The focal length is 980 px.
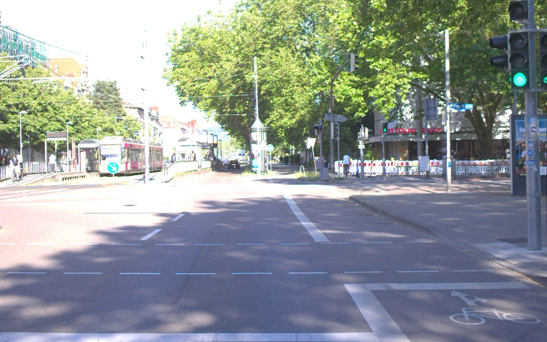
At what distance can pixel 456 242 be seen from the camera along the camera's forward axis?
1662 cm

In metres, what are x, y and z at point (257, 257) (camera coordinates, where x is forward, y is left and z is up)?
(14.47, 0.21, -1.33)

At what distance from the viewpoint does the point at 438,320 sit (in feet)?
30.2

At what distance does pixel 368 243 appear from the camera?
656 inches

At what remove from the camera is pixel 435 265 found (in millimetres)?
13422

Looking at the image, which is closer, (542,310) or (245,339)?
(245,339)

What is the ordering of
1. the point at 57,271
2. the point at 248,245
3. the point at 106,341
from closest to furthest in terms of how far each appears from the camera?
the point at 106,341, the point at 57,271, the point at 248,245

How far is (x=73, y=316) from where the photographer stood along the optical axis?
30.8 feet

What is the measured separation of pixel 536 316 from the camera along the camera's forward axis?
9.45 m

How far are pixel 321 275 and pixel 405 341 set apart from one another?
4.32m

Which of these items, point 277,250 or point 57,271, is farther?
point 277,250

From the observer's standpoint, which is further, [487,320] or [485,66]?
[485,66]

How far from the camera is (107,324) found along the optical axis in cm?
902

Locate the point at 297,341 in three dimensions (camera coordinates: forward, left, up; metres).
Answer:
(8.13, -0.21, -1.44)

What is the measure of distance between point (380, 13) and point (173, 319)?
26.6 m

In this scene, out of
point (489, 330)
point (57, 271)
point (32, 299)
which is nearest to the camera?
point (489, 330)

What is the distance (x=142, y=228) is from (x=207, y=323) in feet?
38.5

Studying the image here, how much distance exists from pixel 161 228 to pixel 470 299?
36.8 feet

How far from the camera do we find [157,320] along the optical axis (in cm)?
914

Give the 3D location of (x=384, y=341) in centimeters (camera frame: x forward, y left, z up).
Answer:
(812, -93, -144)

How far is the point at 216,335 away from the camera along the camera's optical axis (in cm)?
840

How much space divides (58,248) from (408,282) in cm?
656

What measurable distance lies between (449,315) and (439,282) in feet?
7.43
